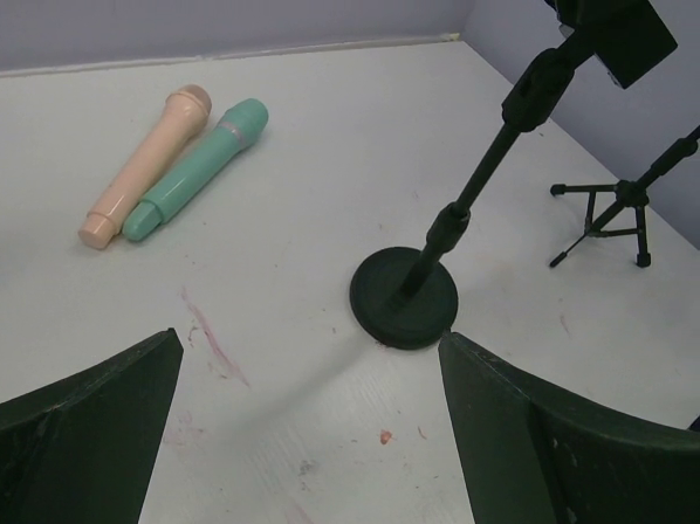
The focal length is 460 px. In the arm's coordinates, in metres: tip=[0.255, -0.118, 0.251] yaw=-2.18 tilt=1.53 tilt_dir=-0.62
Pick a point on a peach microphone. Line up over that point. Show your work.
Peach microphone: pixel (183, 119)
Spot straight below the gripper: (240, 504)
Gap right in the image ≈ -0.111 m
Gap up in the image ≈ 0.369 m
Image right, in the arm's axes = (cos(yaw), sin(yaw)) = (cos(-2.18), sin(-2.18)) = (-0.572, -0.820)
Image up, in the arm's axes = (-sin(yaw), cos(yaw)) = (0.820, -0.572)
Move = gap right × image right + gap up × image up = -0.111 × (-0.572, -0.820) + 0.369 × (0.820, -0.572) = (0.366, -0.120) m
New position = tip + move = (0.255, -0.118) + (0.366, -0.120) = (0.621, -0.238) m
Distance to move = √(0.366² + (-0.120)²) = 0.385 m
Lined up already (within 0.02 m)? 0.385 ≥ 0.02, so no
